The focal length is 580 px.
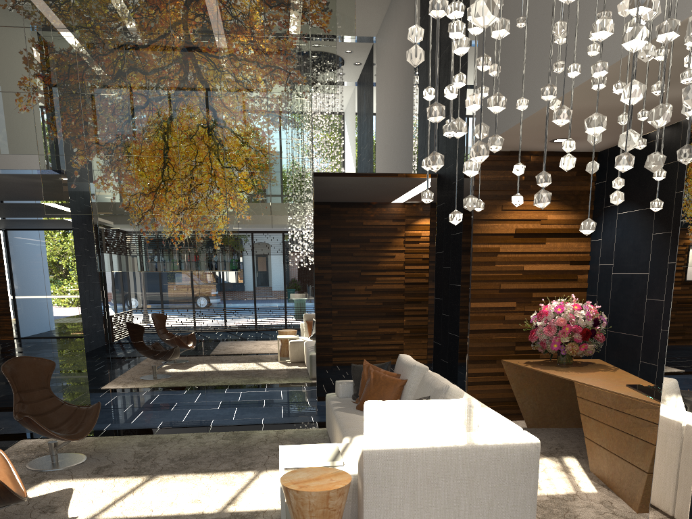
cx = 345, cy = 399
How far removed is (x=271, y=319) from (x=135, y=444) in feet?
7.89

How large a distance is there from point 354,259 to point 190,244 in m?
4.44

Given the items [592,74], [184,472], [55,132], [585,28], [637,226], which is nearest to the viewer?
[592,74]

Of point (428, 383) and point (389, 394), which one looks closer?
point (428, 383)

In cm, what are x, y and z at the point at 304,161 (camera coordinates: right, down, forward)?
(-43, -247, 605)

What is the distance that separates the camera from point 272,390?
744 cm

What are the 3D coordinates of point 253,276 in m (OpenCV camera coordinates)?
(-1.14, -1.51, 7.12)

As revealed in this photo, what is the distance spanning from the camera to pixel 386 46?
6756 millimetres

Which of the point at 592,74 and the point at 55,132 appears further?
the point at 55,132

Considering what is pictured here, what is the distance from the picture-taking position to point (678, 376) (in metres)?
2.94

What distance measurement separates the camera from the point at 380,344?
1045 centimetres

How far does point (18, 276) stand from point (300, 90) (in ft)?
40.6

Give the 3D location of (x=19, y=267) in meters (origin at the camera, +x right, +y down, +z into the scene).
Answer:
(-8.52, -3.45, 15.22)

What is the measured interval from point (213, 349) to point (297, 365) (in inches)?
41.4

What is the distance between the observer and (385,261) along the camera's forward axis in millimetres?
10156

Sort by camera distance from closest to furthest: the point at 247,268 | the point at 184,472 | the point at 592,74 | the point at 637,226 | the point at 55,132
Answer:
the point at 592,74 < the point at 184,472 < the point at 637,226 < the point at 55,132 < the point at 247,268

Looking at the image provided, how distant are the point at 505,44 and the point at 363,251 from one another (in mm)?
5274

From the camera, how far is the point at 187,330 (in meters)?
7.17

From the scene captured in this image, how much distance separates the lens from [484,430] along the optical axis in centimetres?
359

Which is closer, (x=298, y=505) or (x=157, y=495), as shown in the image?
(x=298, y=505)

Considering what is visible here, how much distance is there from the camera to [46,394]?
525 centimetres

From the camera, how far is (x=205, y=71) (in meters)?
5.77

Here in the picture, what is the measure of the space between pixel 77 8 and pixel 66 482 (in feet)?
14.7
